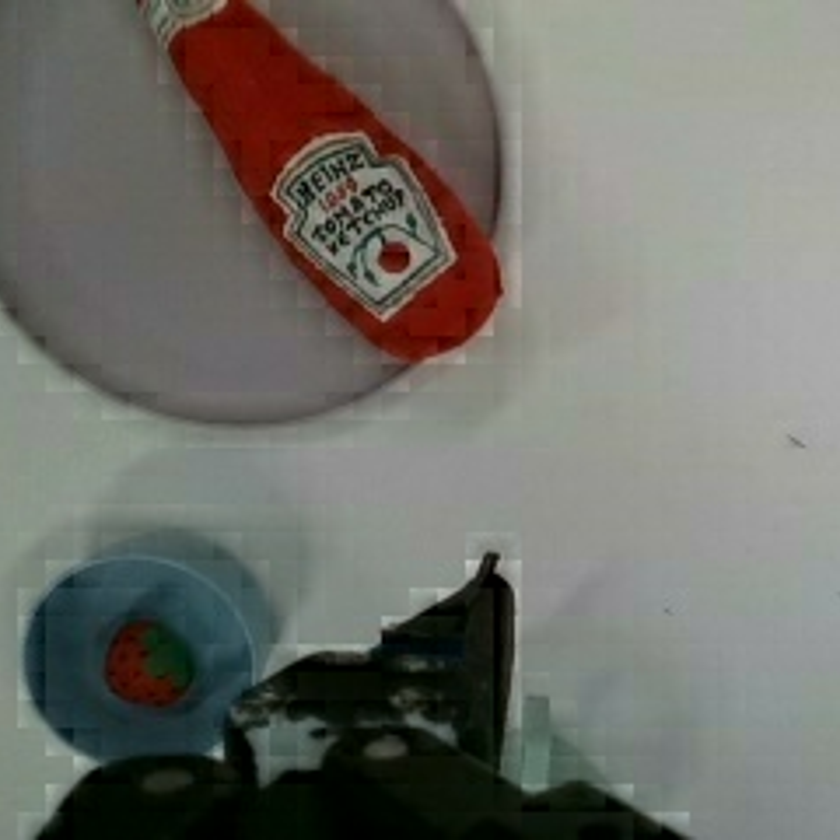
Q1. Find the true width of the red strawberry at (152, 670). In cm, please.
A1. Roughly 4.0 centimetres.

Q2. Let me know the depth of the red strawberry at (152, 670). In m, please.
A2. Roughly 0.496 metres.

